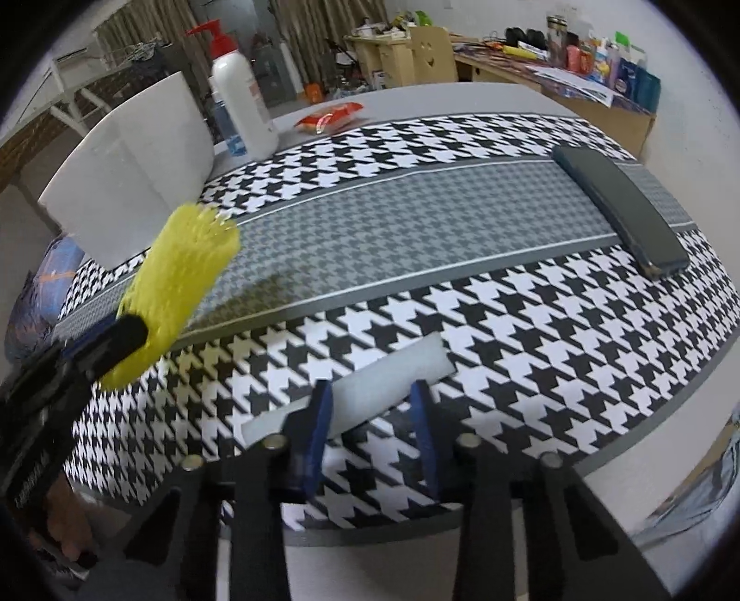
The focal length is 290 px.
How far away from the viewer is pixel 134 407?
5.86 inches

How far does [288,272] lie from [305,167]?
0.453 feet

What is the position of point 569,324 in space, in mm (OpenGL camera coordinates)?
(110, -5, -129)

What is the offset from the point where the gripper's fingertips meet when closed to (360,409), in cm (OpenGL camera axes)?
(-0.5, -0.5, 0.9)

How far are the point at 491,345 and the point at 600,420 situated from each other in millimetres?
74

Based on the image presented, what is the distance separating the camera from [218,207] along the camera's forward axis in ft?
0.814

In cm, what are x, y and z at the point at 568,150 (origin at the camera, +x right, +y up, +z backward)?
(19.2, 15.9, -19.0)

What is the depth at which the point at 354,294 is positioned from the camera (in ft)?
0.532

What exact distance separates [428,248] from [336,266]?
58 mm

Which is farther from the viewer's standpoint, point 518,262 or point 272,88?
point 272,88

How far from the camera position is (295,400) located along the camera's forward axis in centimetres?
12.6

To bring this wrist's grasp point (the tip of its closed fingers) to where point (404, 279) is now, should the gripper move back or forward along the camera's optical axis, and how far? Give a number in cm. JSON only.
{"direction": "forward", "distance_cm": 3.2}

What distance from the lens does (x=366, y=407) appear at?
120 millimetres

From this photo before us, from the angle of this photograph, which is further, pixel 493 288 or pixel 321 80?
pixel 321 80

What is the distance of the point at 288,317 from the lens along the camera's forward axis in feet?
0.532

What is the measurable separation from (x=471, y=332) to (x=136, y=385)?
23.7 centimetres

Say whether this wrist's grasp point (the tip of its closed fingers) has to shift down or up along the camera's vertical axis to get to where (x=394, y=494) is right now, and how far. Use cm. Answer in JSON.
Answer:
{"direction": "down", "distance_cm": 4.3}

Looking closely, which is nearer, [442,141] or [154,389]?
[154,389]

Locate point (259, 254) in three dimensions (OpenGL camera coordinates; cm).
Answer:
(-8.2, 4.5, -19.6)

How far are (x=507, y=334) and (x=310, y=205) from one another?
0.567ft

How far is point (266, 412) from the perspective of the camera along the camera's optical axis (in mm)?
135

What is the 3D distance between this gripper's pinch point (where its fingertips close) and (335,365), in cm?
2.5

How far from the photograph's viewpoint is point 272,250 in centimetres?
19.5

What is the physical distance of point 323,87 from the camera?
98.21 inches

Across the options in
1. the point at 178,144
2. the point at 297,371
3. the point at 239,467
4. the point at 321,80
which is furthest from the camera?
the point at 321,80

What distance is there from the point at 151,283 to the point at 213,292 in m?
0.090

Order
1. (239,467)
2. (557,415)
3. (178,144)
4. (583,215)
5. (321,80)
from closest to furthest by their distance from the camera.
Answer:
(239,467), (557,415), (583,215), (178,144), (321,80)
